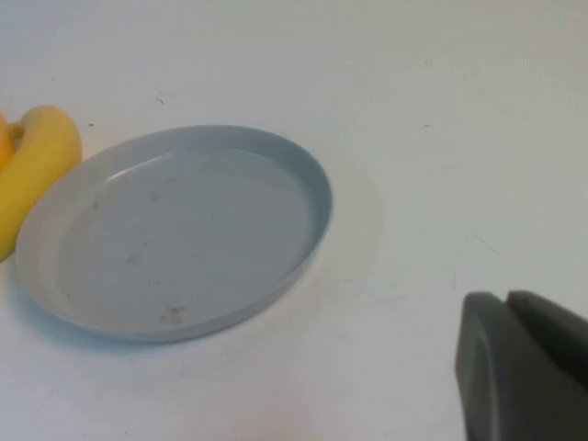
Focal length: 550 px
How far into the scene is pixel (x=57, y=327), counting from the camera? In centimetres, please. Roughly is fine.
29 centimetres from the camera.

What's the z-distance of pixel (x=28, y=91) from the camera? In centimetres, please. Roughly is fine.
I'd say 49 centimetres.

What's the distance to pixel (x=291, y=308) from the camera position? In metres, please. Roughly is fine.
The depth is 0.29 metres.

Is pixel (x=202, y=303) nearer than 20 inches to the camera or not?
Yes.

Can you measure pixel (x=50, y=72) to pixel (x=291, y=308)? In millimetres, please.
That's roughly 366 millimetres.

